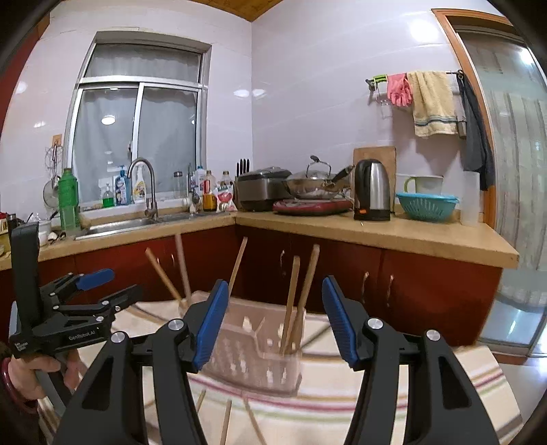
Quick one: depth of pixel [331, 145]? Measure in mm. 1195 mm
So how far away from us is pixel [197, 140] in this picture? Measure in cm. 150.9 cm
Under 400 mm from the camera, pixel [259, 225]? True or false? False
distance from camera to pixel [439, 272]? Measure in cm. 40.8 cm
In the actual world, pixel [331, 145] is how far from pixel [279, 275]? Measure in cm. 85.3 cm
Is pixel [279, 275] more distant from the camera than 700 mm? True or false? True
